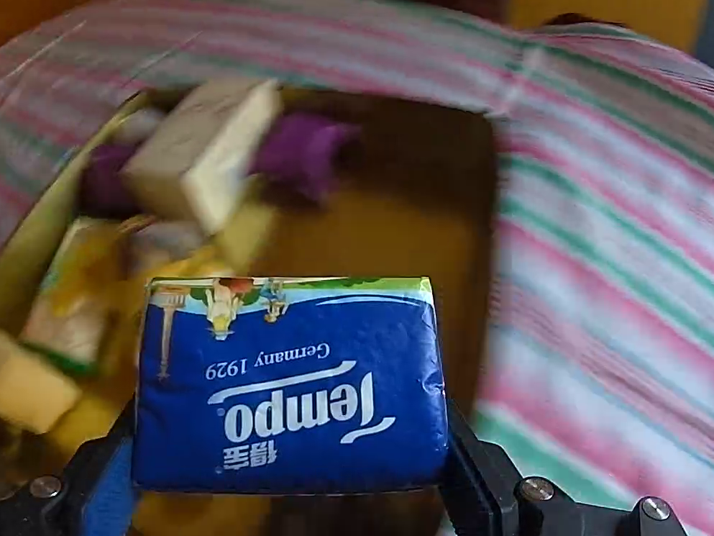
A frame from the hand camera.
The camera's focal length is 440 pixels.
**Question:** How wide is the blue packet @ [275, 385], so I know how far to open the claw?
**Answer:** approximately 0.051 m

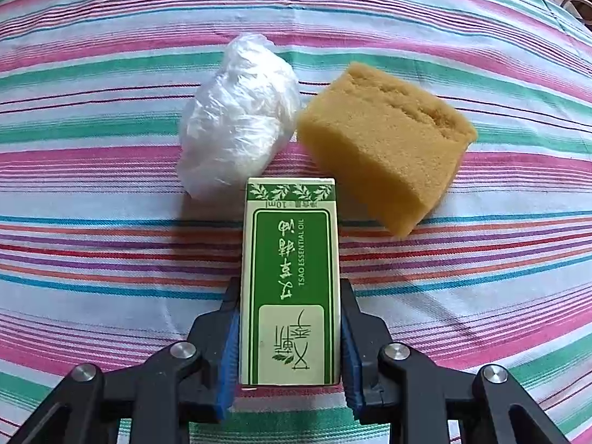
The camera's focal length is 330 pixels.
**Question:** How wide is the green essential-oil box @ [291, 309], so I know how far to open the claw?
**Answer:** approximately 0.030 m

